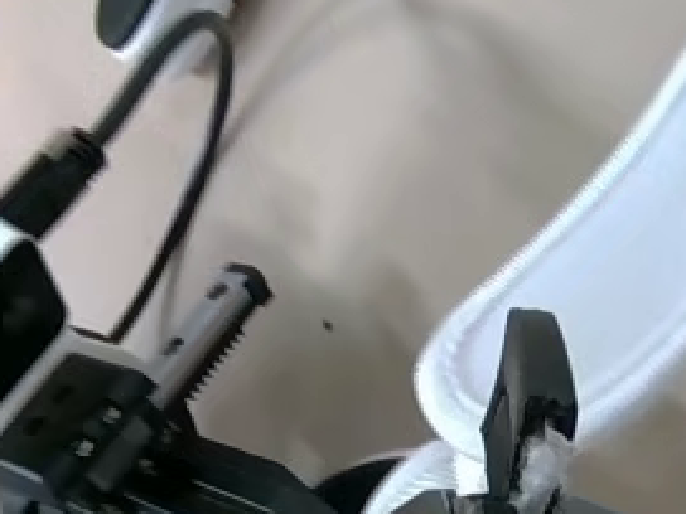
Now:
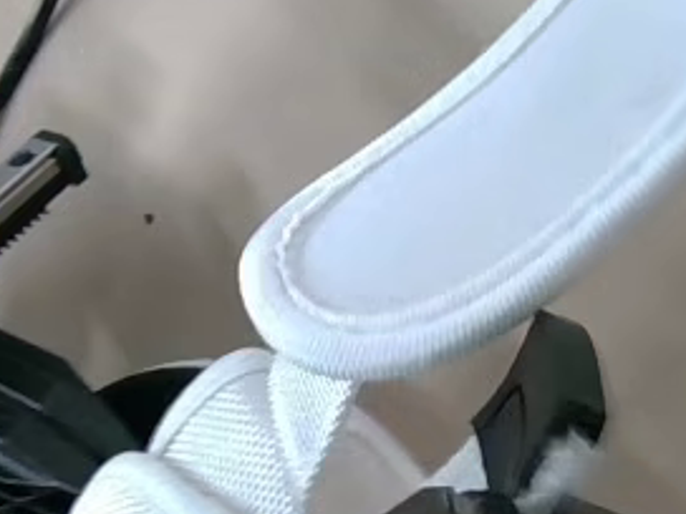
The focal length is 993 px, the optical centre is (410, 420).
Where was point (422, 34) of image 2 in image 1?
[553, 132]
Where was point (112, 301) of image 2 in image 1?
[304, 404]
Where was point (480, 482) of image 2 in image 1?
on the gripper
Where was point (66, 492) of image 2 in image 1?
out of view
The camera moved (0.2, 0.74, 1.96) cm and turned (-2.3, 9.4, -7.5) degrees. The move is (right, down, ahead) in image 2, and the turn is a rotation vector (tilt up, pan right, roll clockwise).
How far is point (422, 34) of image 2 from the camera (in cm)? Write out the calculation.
Match in image 1: (553, 132)
Lens distortion: small
Corrected for the turn = (553, 132) rotated by (2.3, -9.4, 7.5) degrees = (429, 103)
Parallax in y = 103 − 34 = 69 px
Pixels from centre = 103 − 420 = -317 px
Depth = (focal length × move down − pixels from centre × move ahead) / parallax = (993 × 0.74 − (-317) × 1.96) / 69 = (734.82 − (-621.32)) / 69 = 1356.14 / 69 = 19.7 cm
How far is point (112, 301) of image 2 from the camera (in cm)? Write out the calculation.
Match in image 1: (304, 404)
Lens distortion: small
Corrected for the turn = (304, 404) rotated by (2.3, -9.4, 7.5) degrees = (141, 338)
Parallax in y = 338 − 301 = 37 px
Pixels from centre = 338 − 420 = -82 px
Depth = (focal length × move down − pixels from centre × move ahead) / parallax = (993 × 0.74 − (-82) × 1.96) / 37 = (734.82 − (-160.72)) / 37 = 895.54 / 37 = 24.2 cm
